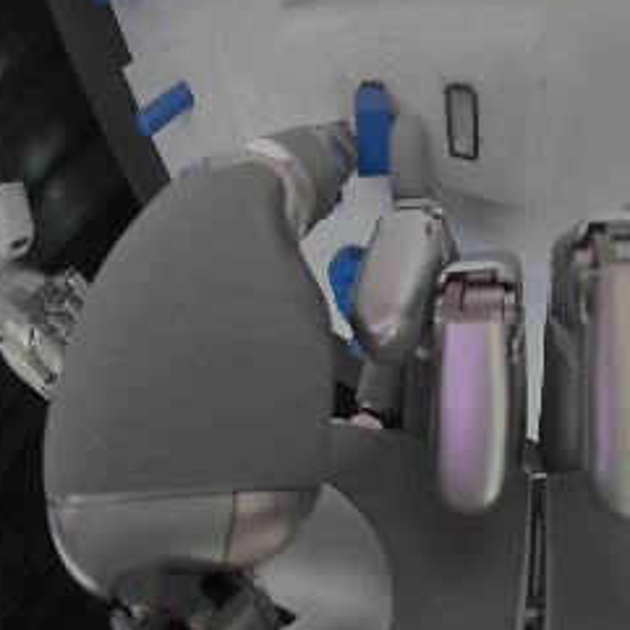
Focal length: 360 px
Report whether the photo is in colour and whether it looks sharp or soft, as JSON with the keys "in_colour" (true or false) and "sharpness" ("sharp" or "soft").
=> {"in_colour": true, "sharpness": "soft"}
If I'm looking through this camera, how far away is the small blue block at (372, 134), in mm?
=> 116
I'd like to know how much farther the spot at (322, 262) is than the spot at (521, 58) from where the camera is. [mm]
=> 164
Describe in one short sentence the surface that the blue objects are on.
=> They are on a pale, whitish surface with a dark area beyond its edge.
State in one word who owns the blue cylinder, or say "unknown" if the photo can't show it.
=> Unknown
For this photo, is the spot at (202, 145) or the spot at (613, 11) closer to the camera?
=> spot at (613, 11)
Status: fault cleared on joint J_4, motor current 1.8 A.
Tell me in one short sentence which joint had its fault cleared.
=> The fault was cleared on joint J_4.
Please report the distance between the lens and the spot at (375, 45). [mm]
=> 110
